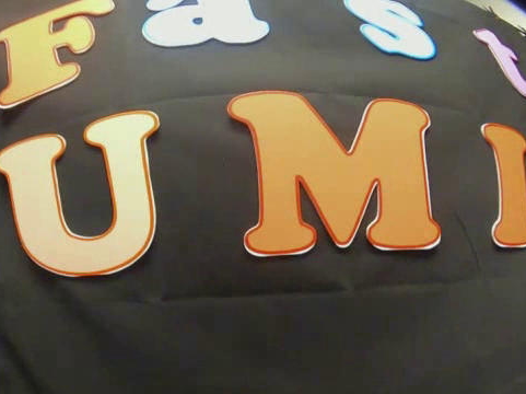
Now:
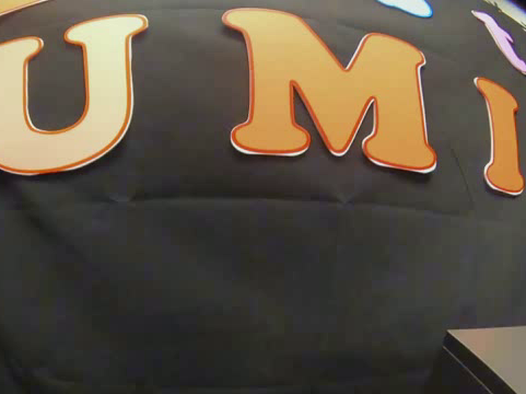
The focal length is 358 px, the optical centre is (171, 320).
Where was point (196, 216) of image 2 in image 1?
[219, 310]
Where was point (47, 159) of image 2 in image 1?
[86, 263]
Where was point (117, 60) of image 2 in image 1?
[136, 165]
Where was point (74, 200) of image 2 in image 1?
[113, 300]
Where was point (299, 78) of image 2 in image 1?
[304, 171]
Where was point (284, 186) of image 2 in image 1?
[295, 281]
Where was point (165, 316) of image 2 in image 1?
[197, 393]
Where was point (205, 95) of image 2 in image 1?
[218, 198]
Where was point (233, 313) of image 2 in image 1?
[255, 389]
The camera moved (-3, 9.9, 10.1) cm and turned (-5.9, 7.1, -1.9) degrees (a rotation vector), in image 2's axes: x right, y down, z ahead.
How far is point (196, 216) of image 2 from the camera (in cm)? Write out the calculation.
Match in image 1: (219, 310)
Lens distortion: too large to triangulate
Depth by eye ≈ 52.0 cm
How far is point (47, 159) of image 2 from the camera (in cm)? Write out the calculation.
Match in image 1: (86, 263)
Lens distortion: too large to triangulate
Depth by eye ≈ 48.3 cm
